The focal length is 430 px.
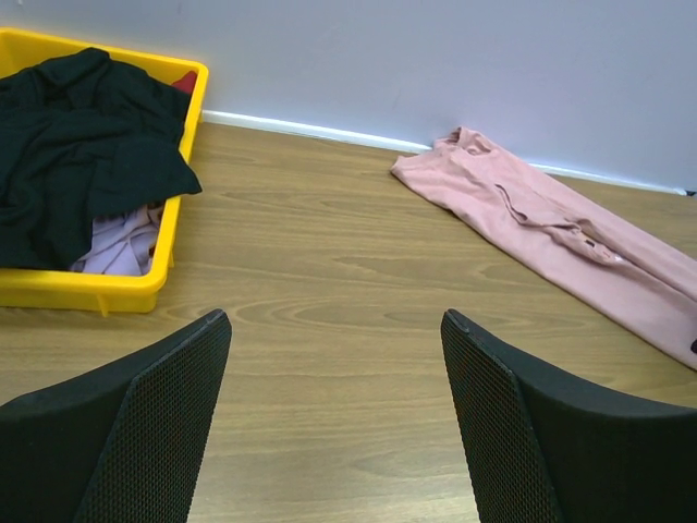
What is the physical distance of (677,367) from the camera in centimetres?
51.3

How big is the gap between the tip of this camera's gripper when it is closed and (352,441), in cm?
24.9

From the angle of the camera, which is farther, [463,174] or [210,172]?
[463,174]

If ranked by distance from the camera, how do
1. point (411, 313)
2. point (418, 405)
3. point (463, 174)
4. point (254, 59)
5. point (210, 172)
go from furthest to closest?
point (463, 174)
point (254, 59)
point (210, 172)
point (411, 313)
point (418, 405)

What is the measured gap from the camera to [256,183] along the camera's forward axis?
536mm

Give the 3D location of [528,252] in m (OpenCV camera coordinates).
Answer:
(0.242, -0.020, 0.579)

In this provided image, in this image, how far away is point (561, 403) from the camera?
2.76 inches

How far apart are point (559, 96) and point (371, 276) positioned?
441 millimetres

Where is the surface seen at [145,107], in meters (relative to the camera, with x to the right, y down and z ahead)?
(-0.236, -0.183, 0.485)

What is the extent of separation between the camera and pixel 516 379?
8.6cm

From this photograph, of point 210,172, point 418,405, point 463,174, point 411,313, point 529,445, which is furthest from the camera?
point 463,174

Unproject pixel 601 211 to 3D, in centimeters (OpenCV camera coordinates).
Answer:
(40.4, -8.8, 68.2)

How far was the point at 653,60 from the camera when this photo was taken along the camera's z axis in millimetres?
624

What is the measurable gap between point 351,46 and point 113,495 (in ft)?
1.97

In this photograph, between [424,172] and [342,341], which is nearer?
[342,341]

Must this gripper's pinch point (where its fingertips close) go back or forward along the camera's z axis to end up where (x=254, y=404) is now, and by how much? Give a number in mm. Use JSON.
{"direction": "forward", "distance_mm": 211}

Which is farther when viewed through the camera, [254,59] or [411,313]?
[254,59]

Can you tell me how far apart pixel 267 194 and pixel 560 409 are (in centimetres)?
49.3

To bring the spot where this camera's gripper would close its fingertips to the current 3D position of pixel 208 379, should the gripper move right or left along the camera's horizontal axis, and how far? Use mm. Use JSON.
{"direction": "left", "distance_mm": 37}

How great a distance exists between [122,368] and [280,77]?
583mm

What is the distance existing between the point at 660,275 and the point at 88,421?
28.94 inches

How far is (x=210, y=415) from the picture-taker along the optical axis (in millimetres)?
131

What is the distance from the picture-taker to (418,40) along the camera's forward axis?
573 millimetres

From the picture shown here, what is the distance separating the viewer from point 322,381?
389 millimetres

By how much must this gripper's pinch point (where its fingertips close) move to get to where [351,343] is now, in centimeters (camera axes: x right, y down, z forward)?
(0.6, 5.7, 27.2)

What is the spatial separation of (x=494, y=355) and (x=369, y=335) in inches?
13.28

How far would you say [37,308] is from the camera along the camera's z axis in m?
0.37
